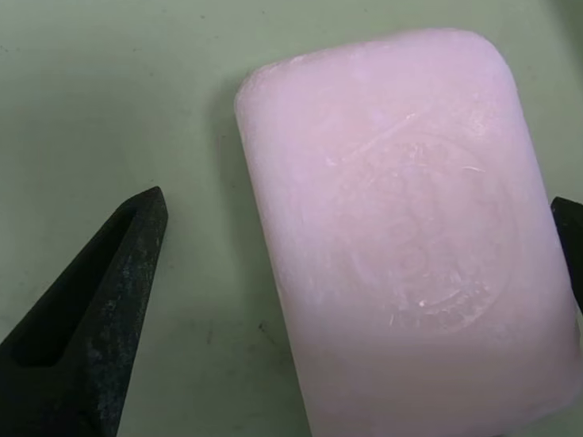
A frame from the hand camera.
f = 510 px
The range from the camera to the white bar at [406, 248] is 0.102 m.
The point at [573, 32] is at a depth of 0.133 m.
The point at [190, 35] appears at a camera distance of 0.135 m.
